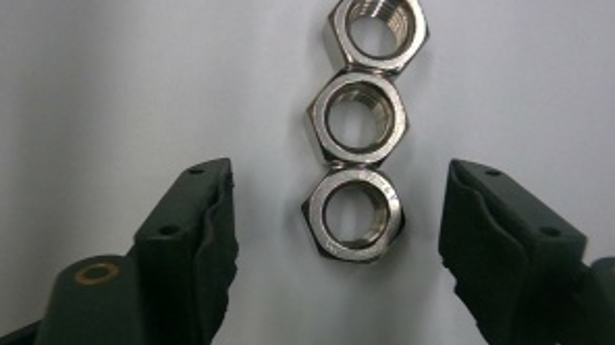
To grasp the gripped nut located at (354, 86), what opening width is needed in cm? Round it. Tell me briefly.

2 centimetres wide.

